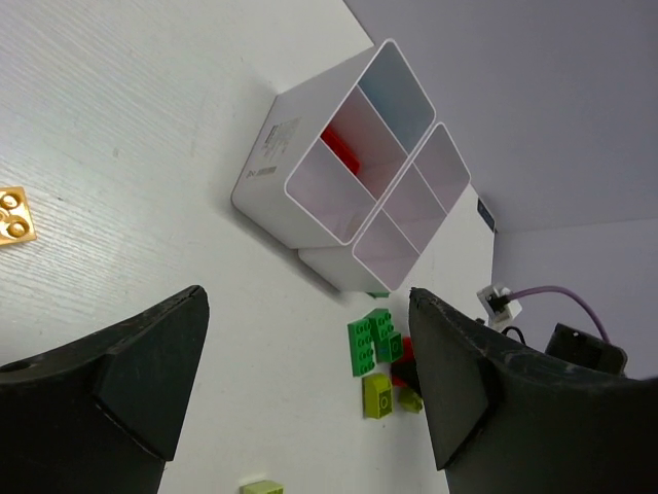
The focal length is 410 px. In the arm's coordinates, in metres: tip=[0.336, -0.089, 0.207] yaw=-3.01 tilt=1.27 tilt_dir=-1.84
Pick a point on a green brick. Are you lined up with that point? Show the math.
Green brick: at (362, 354)
Where the gripper would land if it went straight down: (89, 308)
Offset right in the image ≈ 0.301 m
Offset up in the image ≈ -0.043 m
Image right, in the arm's axes = (cos(yaw), sin(yaw)) = (cos(-3.01), sin(-3.01)) = (-0.991, -0.131)
Image up, in the arm's axes = (-sin(yaw), cos(yaw)) = (0.131, -0.991)
Move = offset right × image right + offset up × image up = 0.301 × (-0.991, -0.131) + (-0.043) × (0.131, -0.991) = (-0.304, 0.003) m
Target = tip + move = (0.336, -0.089) + (-0.304, 0.003) = (0.032, -0.086) m
Length of the move = √((-0.304)² + 0.003²) = 0.304 m
Lined up (within 0.02 m)? 0.304 ≥ 0.02, so no
